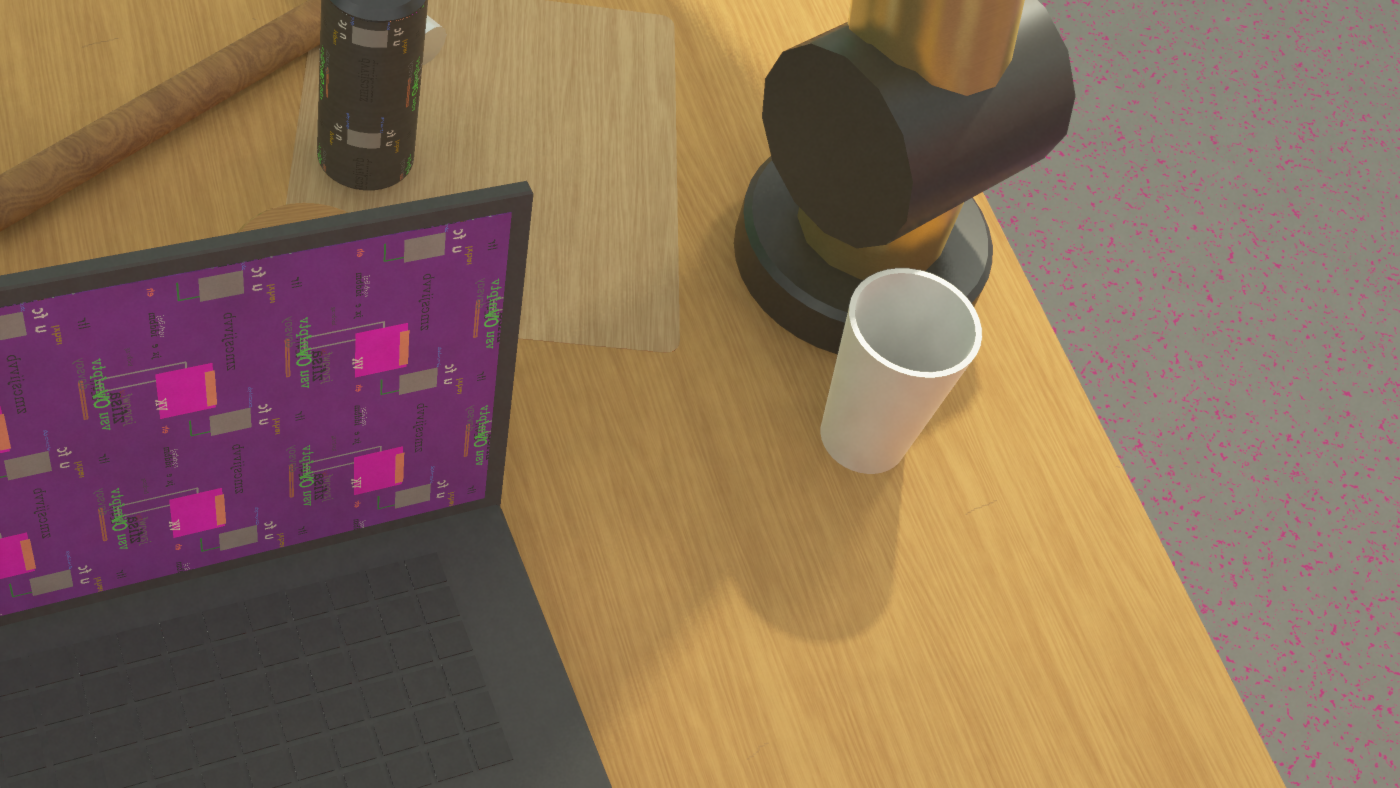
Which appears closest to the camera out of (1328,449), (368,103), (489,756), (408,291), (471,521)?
(408,291)

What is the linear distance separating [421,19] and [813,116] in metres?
0.203

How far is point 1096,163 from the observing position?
219.7 cm

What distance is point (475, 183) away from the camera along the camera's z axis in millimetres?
1038

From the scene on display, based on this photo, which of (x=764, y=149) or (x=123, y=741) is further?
(x=764, y=149)

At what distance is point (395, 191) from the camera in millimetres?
1024

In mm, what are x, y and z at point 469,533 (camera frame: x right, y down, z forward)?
(-111, 67, 893)

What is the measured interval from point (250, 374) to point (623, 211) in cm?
32.9

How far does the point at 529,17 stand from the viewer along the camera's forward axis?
1.122 meters

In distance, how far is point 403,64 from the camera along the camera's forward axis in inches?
37.29

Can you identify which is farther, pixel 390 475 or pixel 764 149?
pixel 764 149

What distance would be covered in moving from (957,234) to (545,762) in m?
0.389

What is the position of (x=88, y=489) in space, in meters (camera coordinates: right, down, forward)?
(-0.256, 0.040, 0.777)

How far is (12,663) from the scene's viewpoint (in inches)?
31.94

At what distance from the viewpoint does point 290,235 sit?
0.717 metres

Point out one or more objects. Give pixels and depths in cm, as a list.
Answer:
- cup (887, 393): 90.3 cm

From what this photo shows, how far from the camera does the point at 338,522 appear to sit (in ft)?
2.834

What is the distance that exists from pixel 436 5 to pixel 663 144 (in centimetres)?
16.6
